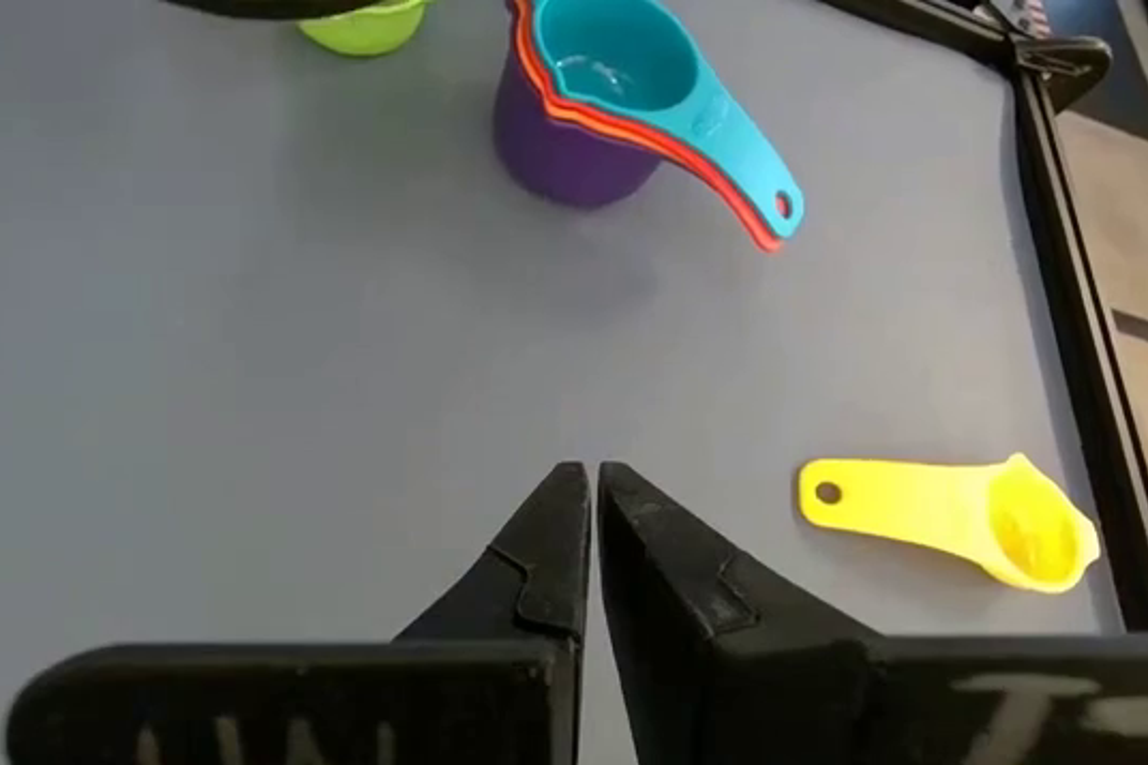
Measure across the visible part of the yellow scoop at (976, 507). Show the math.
Actual size ~ 13.0 cm
Opposite edges: (817, 458), (1100, 545)
Size in pixels = sqrt((1100 - 817)**2 + (545 - 458)**2) = 296 px
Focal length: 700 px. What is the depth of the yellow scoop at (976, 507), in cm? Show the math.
Depth = focal length * actual size / size in pixels = 700 * 13.0 / 296 = 30.7 cm
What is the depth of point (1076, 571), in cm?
29.0
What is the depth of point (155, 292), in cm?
24.5
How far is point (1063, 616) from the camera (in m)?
0.308
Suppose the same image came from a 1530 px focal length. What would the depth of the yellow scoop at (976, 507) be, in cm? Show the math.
Depth = focal length * actual size / size in pixels = 1530 * 13.0 / 296 = 67.2 cm
